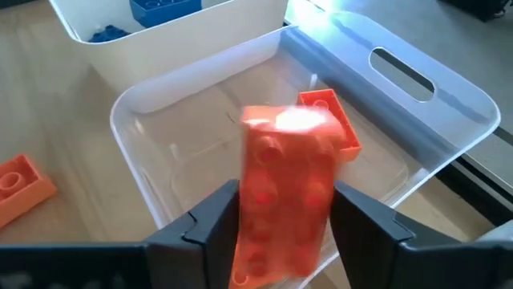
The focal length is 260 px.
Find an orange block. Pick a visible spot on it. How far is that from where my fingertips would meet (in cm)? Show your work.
Where the fingertips would meet: at (287, 189), depth ≈ 10.9 cm
Orange block: at (285, 193), depth ≈ 8.8 cm
Ahead = object depth − fingertip depth = 8.8 − 10.9 = -2.1 cm
Right of the fingertips ≈ -0.3 cm
Down from the fingertips ≈ -0.2 cm
Straight-line distance = √(ahead² + right² + down²) = √((-2.1)² + (-0.3)² + (-0.2)²) = 2.1 cm
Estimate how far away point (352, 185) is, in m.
0.212
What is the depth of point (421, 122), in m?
0.205
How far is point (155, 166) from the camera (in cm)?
21.5
